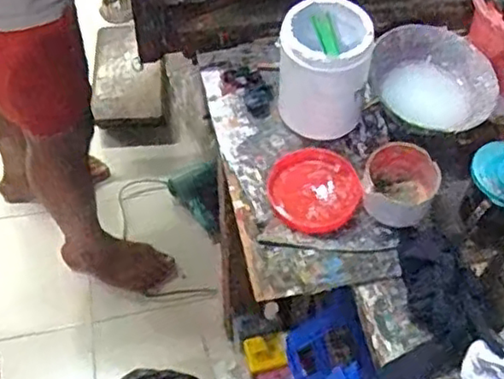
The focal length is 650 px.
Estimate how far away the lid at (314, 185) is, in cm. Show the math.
Edges: (266, 190), (363, 190)
Actual span ≈ 10.8 cm
Span in pixels = 363 − 266 = 97 px
Distance from the camera = focal length × actual span ÷ span in pixels = 650 × 10.8 ÷ 97 = 72.4 cm
